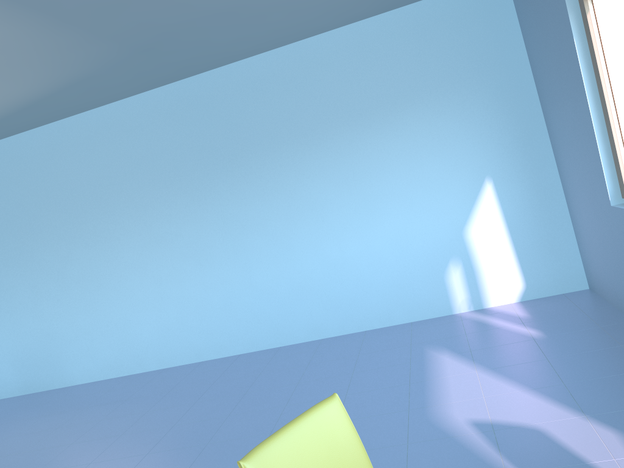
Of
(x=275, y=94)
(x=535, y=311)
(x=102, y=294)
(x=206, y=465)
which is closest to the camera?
(x=206, y=465)

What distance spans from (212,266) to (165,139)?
1.22m

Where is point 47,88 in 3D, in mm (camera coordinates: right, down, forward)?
(-2000, -1098, 4082)

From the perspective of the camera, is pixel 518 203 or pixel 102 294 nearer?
pixel 518 203

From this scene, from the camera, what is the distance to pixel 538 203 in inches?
163

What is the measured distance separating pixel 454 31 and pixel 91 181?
345 centimetres

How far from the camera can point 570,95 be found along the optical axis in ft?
11.1

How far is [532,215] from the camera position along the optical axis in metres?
4.16

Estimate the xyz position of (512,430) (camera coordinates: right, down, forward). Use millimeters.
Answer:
(877, 860, 2366)

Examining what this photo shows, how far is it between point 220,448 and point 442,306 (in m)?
2.16

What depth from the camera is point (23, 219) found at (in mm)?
5208

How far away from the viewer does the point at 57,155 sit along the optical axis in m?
5.10

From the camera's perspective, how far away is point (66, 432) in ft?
12.9

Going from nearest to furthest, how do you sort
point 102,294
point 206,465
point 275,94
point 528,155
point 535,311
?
point 206,465 < point 535,311 < point 528,155 < point 275,94 < point 102,294

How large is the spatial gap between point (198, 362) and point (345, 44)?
3.09 meters

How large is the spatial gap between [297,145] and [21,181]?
275 centimetres

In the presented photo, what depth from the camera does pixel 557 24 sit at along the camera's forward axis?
3276mm

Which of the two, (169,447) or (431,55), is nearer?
(169,447)

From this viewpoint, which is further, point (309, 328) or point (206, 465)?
point (309, 328)

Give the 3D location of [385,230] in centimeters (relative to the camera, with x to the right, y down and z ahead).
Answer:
(60, -3, 441)

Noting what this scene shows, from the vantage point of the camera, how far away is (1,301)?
540 centimetres

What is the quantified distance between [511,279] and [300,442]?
3299 millimetres

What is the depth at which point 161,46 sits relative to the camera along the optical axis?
3.83 meters
